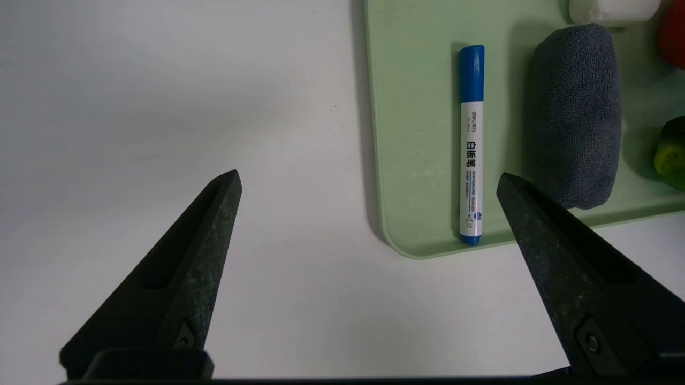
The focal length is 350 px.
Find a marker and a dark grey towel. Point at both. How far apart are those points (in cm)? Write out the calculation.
Marker: pixel (474, 51), depth ≈ 23.7 cm
Dark grey towel: pixel (574, 100), depth ≈ 23.2 cm
Gap across the image ≈ 7.5 cm
Depth gap = 23.7 - 23.2 = 0.5 cm
Straight-line distance = √(gap across the image² + depth gap²) = √(7.5² + 0.5²) = 7.5 cm
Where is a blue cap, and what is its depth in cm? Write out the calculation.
Location: (472, 81)
Edges: (472, 46), (472, 101)
Size in the image = 101 - 46 = 55 px
True size ≈ 3.7 cm
Depth = focal length × true size / size in the image = 350 × 3.7 / 55 = 23.5 cm
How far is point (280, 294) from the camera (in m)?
0.252
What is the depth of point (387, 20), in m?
0.236
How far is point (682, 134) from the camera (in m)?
0.275
